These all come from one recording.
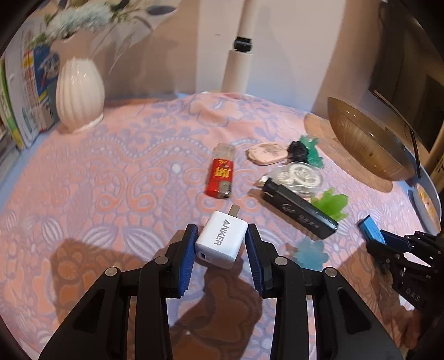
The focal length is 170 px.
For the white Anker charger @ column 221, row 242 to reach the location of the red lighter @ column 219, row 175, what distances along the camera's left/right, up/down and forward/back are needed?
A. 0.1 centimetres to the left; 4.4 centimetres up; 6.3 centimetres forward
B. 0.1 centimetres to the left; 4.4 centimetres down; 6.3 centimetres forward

A

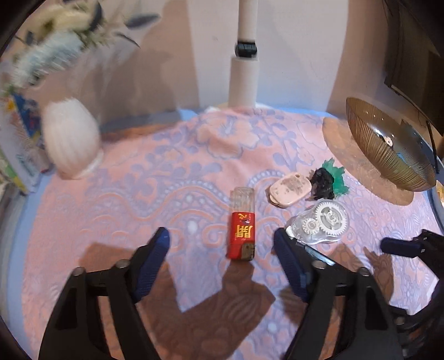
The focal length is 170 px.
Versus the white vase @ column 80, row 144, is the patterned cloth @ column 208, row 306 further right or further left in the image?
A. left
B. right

B

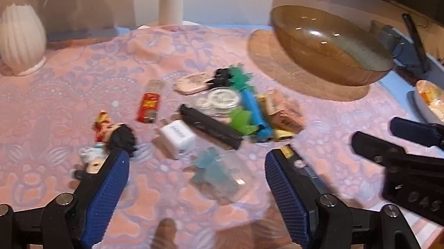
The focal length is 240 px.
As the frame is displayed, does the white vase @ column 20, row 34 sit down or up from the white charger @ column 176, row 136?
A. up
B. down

A

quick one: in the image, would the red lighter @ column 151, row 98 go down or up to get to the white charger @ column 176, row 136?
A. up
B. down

B

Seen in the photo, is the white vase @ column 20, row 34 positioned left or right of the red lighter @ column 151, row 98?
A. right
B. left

B

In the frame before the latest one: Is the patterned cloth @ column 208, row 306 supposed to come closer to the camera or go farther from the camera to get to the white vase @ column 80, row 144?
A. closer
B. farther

B

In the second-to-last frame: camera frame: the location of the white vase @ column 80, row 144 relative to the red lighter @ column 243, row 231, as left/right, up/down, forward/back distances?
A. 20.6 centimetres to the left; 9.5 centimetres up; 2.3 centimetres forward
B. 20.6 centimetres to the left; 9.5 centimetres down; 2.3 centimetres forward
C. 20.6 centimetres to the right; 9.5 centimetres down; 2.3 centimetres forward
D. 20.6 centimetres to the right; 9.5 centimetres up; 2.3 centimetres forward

A

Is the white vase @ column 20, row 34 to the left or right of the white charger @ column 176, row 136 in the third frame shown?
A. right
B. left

B

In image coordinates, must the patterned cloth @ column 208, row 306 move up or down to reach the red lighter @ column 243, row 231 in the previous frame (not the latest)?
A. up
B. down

A

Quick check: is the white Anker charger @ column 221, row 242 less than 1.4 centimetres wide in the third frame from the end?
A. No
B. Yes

A

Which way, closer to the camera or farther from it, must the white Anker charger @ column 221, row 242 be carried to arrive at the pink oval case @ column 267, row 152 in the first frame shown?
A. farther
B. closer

A

